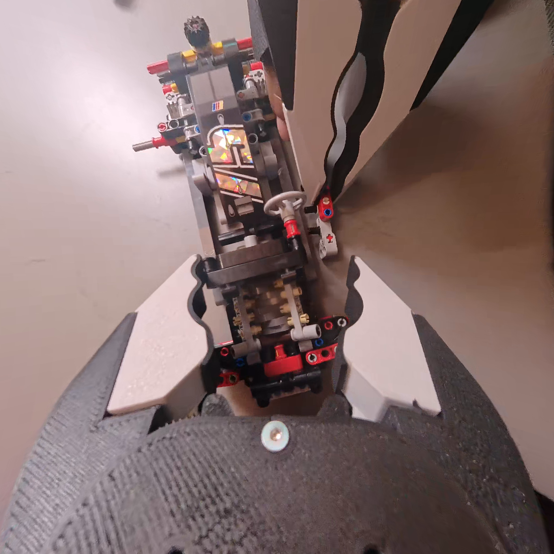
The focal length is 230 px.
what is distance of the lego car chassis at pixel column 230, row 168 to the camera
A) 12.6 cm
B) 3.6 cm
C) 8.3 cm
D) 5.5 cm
A
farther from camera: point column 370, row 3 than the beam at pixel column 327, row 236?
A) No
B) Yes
A
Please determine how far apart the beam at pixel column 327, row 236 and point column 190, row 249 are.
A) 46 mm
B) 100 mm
B
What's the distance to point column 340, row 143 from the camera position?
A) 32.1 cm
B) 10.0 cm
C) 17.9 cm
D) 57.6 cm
C
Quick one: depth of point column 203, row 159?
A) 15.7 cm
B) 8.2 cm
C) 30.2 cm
A
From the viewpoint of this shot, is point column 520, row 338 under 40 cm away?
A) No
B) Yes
B
